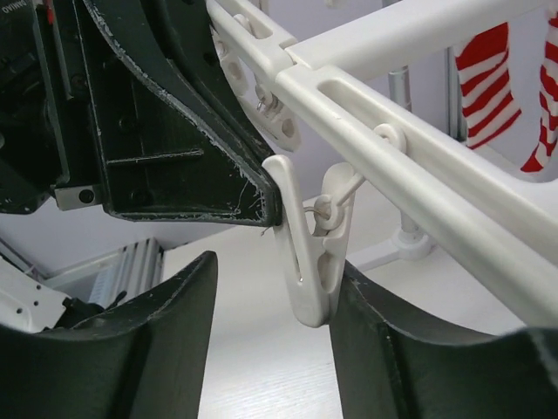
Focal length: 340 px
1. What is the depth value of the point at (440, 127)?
74.3 cm
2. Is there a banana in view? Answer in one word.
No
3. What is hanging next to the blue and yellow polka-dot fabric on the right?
The fabric is red and white striped, not polka-dot.
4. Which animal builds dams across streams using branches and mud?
Beavers build dams across streams using branches and mud.
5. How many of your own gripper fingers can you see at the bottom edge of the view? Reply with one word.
Two
